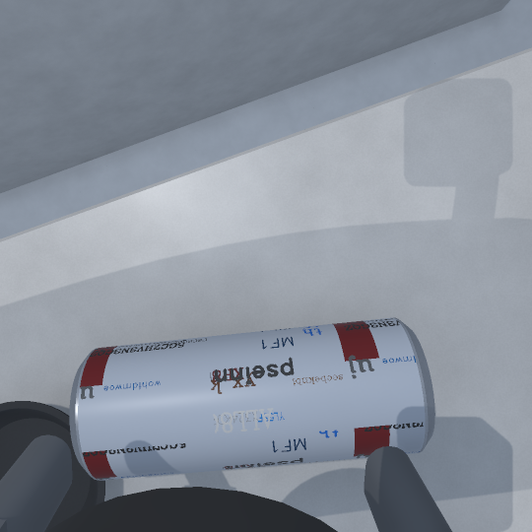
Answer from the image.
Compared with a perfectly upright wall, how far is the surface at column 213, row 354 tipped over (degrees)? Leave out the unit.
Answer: 36
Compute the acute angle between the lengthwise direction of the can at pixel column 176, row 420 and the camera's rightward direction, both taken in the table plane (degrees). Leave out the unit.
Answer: 6
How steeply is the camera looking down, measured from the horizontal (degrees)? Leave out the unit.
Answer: 88
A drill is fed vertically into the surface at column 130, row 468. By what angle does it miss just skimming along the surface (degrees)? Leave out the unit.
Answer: 48
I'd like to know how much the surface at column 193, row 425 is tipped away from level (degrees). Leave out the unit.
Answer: 3
